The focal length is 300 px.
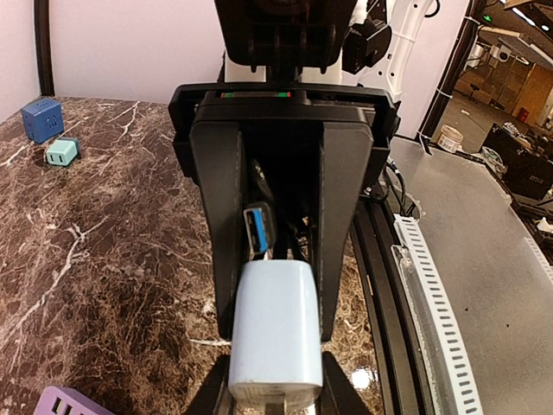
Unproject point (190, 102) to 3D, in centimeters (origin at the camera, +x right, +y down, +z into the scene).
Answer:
(-3.7, -4.9, 12.8)

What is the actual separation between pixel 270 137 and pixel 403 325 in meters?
0.282

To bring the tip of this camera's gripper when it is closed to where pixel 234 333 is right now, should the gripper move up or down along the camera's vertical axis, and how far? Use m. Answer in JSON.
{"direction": "up", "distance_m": 0.017}

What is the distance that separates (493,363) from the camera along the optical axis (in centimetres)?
25.5

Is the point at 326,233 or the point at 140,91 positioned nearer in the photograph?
the point at 326,233

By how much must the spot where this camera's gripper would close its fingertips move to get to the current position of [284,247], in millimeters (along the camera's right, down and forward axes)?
(4, -38, 28)

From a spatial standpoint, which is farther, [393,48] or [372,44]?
[393,48]

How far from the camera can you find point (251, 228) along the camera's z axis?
100mm

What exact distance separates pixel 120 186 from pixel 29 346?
0.241 meters

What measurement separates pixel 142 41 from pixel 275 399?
2.375 ft

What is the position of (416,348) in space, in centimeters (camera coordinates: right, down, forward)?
(15.7, 15.0, 26.8)

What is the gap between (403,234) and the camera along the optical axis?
1.329ft

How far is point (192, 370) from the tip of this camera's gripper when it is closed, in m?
0.166

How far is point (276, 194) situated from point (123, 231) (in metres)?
0.255

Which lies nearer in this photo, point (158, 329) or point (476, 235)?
point (158, 329)

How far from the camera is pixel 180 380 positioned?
21.0cm

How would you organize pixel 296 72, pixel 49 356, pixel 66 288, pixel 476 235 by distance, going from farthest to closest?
pixel 476 235 > pixel 66 288 > pixel 49 356 > pixel 296 72

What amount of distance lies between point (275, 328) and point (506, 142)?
146.63 inches

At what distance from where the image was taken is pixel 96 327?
8.85 inches

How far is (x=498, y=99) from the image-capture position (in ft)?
12.483

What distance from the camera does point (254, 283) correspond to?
9.1cm

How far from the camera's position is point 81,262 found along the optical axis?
27.1 cm

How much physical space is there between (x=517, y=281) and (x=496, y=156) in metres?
3.261

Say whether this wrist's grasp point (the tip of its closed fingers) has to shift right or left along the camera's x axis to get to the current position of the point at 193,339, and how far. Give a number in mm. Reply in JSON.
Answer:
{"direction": "left", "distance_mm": 71}

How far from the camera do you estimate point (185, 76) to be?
628mm

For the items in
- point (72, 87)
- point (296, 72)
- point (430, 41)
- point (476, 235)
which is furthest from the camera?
point (72, 87)

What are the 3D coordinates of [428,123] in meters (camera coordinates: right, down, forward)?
(0.410, -0.221, 0.670)
